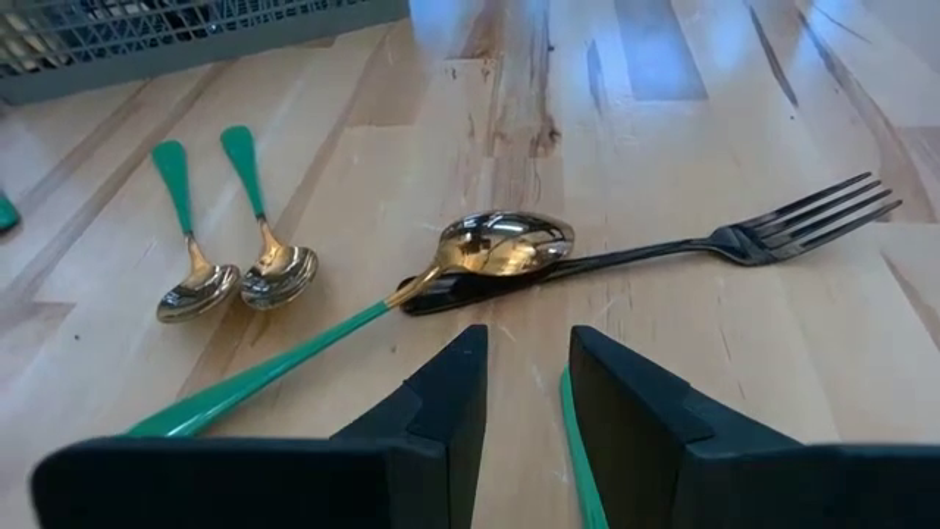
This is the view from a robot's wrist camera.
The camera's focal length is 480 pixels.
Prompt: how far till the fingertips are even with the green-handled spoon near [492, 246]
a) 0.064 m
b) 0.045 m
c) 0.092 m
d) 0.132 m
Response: c

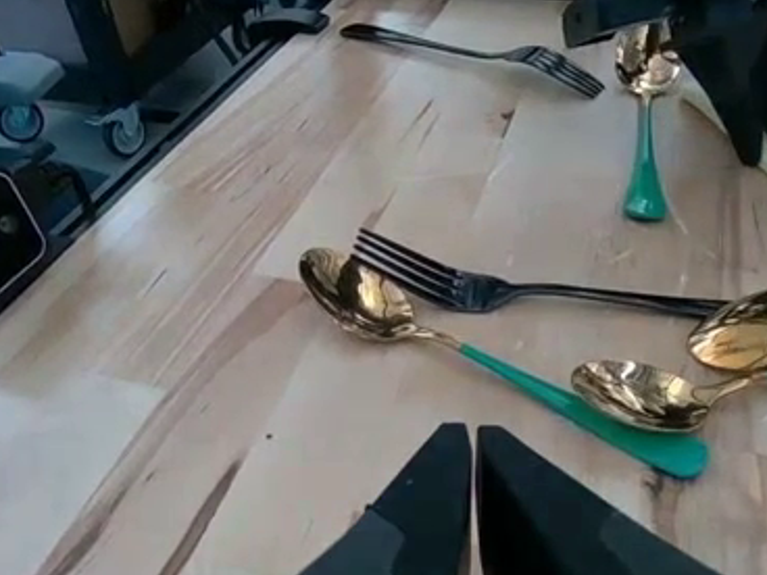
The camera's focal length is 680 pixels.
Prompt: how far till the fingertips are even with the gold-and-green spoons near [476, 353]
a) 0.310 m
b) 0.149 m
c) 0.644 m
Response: b

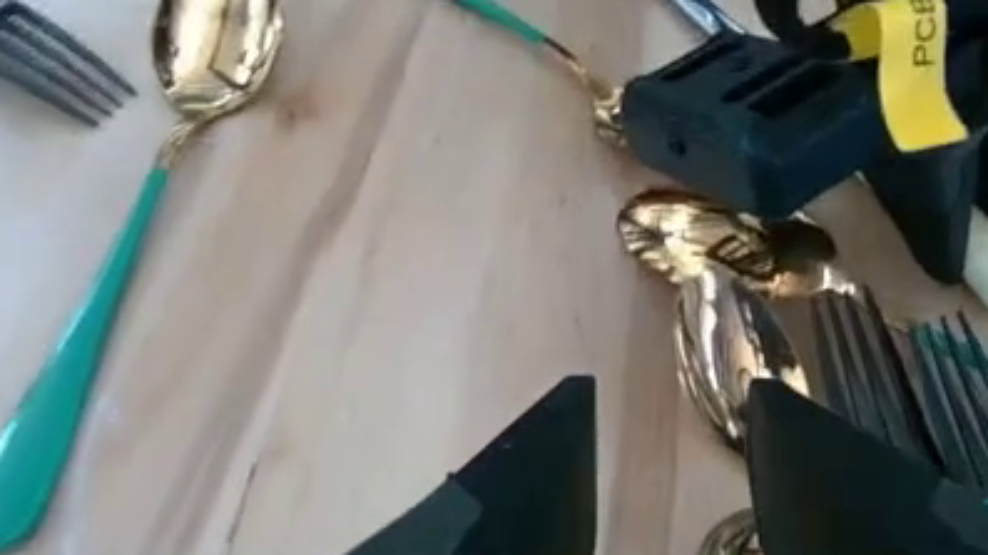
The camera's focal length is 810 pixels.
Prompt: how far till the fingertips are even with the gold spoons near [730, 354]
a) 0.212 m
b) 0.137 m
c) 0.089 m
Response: c

